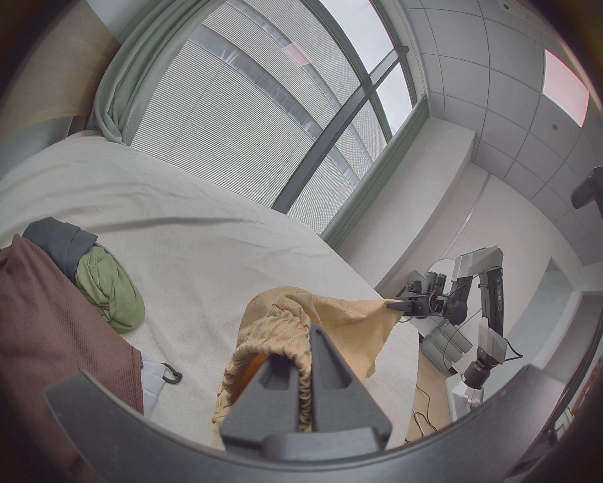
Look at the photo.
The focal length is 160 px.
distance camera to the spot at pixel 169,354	16 centimetres
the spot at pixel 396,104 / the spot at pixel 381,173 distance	97 centimetres
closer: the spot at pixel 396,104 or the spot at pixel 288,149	the spot at pixel 288,149
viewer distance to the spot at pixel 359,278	118 centimetres
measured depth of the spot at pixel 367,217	216 centimetres
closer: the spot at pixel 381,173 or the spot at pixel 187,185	the spot at pixel 187,185
